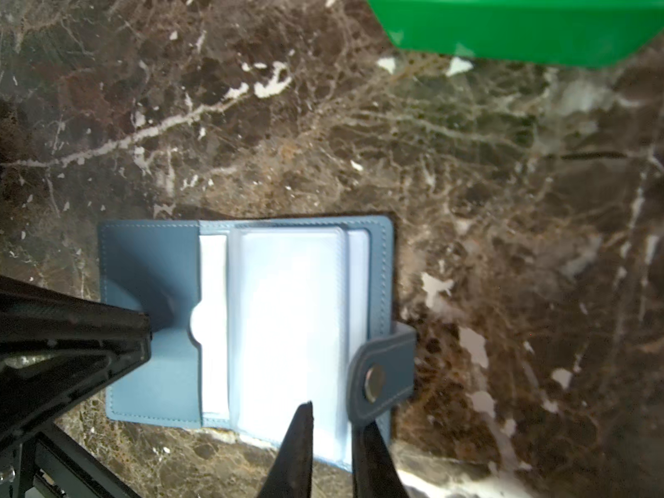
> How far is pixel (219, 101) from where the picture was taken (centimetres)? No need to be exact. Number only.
15
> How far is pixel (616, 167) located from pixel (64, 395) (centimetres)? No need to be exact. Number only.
21
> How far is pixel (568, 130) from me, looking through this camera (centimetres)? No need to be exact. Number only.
10
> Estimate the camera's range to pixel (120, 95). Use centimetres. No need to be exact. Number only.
19
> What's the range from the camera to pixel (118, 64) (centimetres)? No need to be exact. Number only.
19
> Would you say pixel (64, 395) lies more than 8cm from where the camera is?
yes
